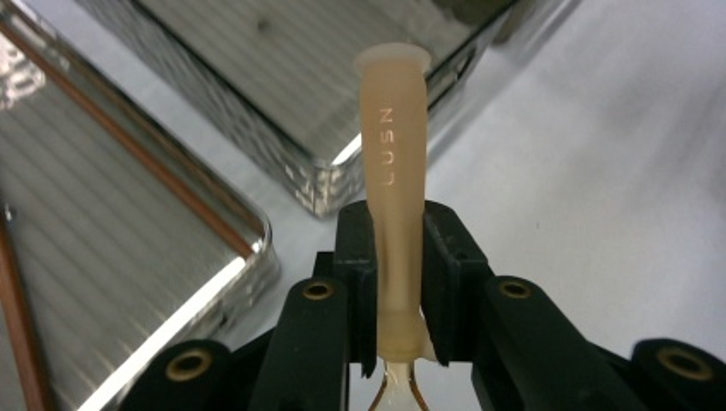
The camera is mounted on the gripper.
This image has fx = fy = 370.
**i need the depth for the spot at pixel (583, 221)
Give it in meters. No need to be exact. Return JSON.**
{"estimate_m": 0.24}

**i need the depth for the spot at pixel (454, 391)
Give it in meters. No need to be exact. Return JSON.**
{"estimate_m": 0.20}

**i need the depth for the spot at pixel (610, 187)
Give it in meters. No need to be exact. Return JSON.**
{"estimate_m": 0.25}

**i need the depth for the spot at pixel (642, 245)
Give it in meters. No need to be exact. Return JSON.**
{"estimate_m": 0.24}

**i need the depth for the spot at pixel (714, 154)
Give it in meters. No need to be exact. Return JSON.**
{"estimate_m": 0.27}

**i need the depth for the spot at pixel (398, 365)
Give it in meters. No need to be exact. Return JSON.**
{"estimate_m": 0.09}

